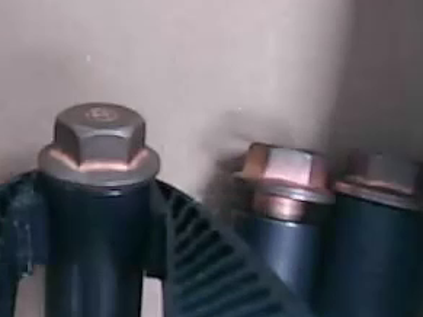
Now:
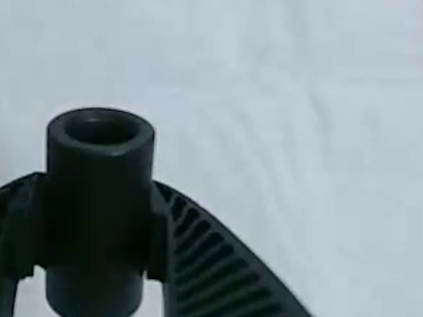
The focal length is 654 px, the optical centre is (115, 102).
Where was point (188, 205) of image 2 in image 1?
on the gripper
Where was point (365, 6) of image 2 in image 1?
out of view
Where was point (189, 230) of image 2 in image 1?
on the gripper
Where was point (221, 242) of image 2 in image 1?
on the gripper
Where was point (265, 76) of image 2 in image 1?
out of view
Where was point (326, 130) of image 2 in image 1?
out of view
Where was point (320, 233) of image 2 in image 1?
out of view
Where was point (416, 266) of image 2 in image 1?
out of view
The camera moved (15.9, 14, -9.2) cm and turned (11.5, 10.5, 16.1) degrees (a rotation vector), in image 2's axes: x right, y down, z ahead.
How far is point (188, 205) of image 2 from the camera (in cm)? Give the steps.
In image 1: it moves with the camera, so can't triangulate
Depth by eye ≈ 12.6 cm
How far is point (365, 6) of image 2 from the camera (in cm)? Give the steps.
In image 1: out of view, so can't triangulate
Depth by eye ≈ 21.4 cm
